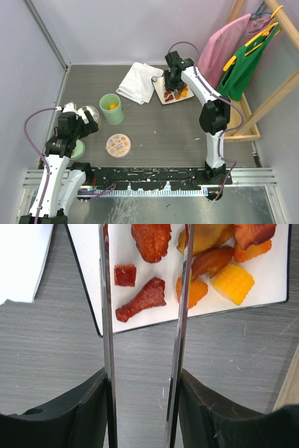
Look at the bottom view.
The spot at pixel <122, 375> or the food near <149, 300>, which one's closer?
Pretty sure it's the food near <149, 300>.

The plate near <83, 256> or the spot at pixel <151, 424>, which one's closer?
Pretty sure it's the plate near <83, 256>.

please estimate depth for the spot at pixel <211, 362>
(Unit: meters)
I'd say 0.291 m.

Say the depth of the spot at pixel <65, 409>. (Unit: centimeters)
It's roughly 7.5 cm from the lens.

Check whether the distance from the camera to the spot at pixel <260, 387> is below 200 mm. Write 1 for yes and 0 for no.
0

